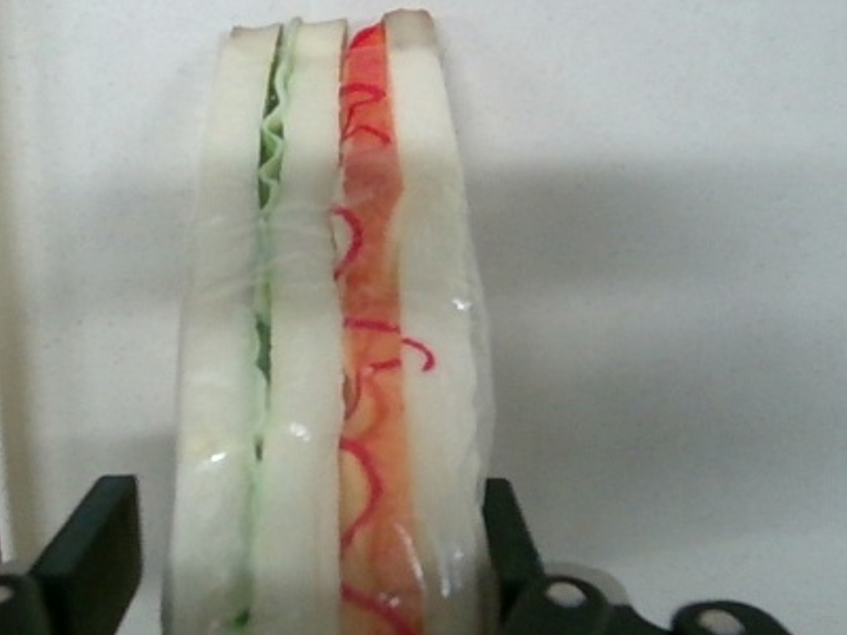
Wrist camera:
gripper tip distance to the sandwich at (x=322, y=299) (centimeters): 4.8
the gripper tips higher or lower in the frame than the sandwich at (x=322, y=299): lower
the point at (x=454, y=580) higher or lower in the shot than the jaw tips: lower
